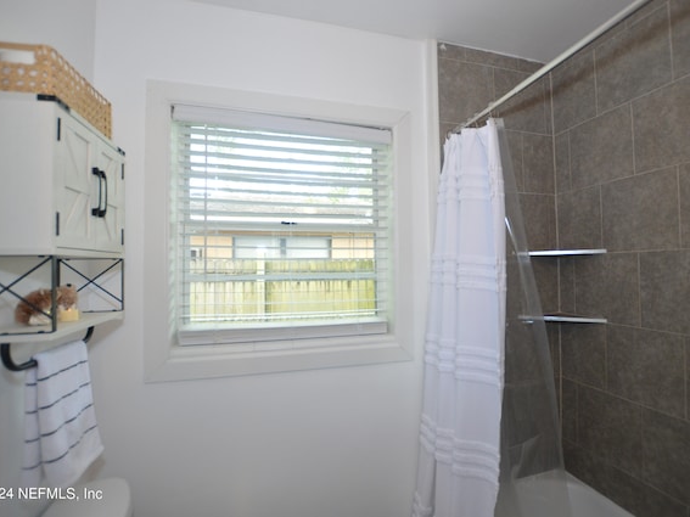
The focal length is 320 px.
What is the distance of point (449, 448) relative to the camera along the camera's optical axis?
1.19 meters

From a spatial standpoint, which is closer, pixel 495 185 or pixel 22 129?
pixel 22 129

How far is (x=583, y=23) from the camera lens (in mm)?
1338

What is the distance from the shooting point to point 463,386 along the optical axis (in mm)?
1151

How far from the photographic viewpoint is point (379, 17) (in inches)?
51.4

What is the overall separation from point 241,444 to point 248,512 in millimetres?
260

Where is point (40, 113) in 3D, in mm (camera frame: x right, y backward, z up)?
(-670, -737, 320)

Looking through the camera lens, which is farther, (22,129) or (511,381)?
(511,381)

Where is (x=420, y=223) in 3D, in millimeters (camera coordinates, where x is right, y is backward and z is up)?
(347, -1436, 160)

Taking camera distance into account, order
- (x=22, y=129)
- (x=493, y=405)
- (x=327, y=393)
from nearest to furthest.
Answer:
1. (x=22, y=129)
2. (x=493, y=405)
3. (x=327, y=393)

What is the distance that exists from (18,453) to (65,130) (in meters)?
0.83

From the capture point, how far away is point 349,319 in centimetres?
143

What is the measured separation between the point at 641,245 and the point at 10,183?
1.99m

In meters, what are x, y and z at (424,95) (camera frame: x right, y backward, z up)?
(0.37, -1.45, 0.75)

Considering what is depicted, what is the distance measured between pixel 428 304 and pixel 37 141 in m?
1.31

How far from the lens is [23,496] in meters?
0.83

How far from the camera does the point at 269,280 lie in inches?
53.0

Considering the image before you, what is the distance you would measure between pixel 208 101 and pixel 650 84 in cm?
170

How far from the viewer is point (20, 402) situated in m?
0.86

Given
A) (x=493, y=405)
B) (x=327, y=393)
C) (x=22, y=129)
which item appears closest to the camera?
(x=22, y=129)

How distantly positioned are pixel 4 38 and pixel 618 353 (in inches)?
89.5

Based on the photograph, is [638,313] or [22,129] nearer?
[22,129]

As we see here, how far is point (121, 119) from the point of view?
46.3 inches
